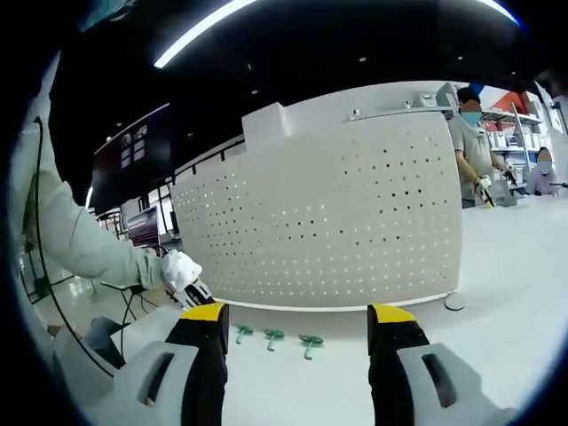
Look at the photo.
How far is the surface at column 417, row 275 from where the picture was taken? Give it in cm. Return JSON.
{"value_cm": 29.6}

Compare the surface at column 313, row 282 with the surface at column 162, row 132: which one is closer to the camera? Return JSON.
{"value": "surface at column 313, row 282"}

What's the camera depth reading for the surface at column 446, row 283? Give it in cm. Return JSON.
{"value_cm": 27.4}

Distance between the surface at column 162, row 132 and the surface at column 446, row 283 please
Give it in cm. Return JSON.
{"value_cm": 99.8}

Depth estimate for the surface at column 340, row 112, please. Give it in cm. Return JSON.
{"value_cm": 245.5}

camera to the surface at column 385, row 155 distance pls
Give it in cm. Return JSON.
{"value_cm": 28.1}

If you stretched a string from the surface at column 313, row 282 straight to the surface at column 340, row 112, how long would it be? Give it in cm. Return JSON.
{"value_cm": 279.1}

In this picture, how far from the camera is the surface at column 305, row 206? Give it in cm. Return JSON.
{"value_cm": 34.8}

